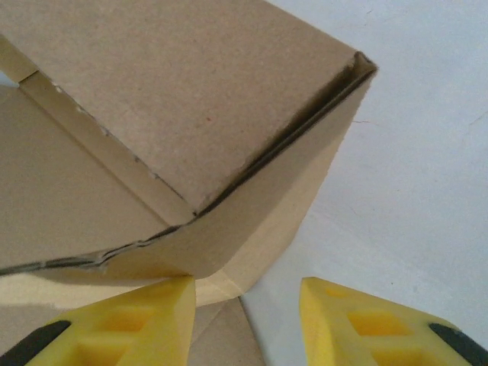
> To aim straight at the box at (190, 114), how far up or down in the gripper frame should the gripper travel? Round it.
0.06 m up
